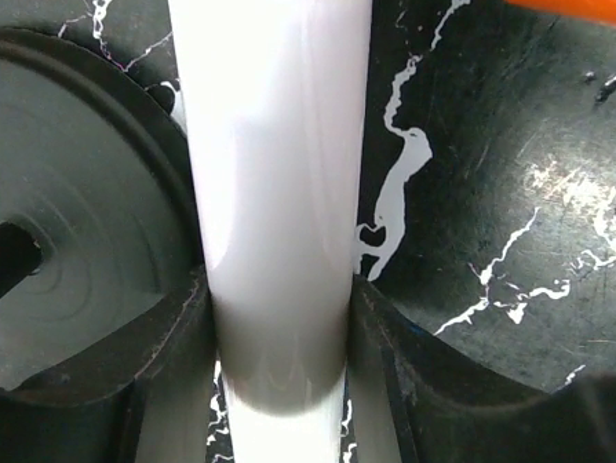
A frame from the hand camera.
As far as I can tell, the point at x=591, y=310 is five inches from the camera.
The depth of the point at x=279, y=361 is five inches.
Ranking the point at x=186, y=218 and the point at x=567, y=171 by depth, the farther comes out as the point at x=186, y=218.
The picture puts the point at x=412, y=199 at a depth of five inches.
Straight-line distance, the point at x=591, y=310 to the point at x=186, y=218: four inches.
